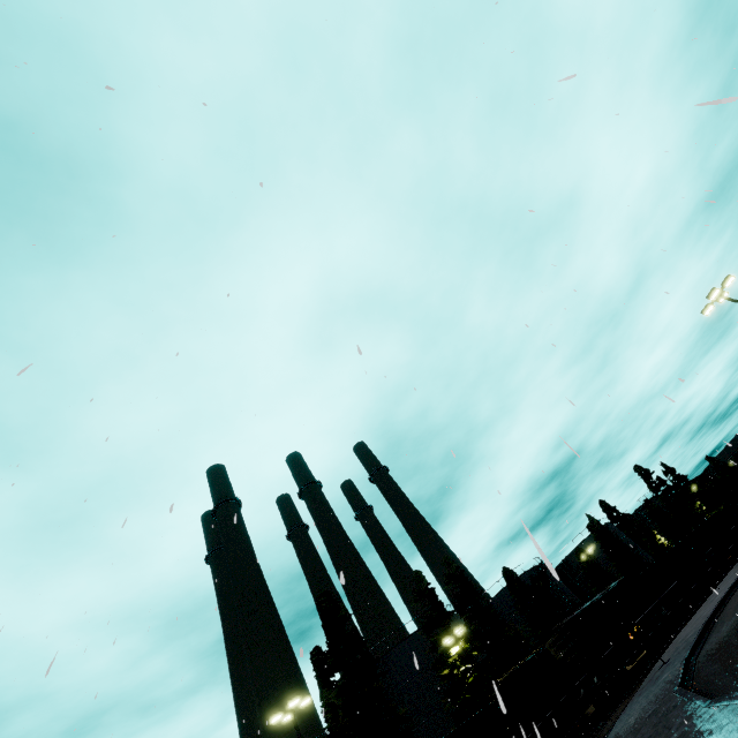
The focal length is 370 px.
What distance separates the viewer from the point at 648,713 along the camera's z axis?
53.3 feet

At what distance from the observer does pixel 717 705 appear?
34.1ft

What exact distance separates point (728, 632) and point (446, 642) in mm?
21600

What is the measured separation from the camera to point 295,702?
21328 millimetres

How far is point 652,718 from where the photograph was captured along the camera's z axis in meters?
15.0

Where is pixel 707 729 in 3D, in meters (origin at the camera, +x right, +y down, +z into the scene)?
(8.88, 9.45, 9.68)

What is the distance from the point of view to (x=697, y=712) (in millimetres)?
11406

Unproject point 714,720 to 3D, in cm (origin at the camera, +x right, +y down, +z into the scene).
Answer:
(918, 934, 981)

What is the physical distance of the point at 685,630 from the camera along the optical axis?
1083 inches

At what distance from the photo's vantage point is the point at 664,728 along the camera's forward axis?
1266 cm

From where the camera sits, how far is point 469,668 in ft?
109

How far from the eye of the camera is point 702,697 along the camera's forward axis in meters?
12.0

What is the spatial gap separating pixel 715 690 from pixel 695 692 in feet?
5.80

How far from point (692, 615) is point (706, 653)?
65.0 ft

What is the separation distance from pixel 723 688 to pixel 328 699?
3203 cm

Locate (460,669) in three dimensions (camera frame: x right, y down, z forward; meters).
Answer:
(7.81, 25.58, 31.42)
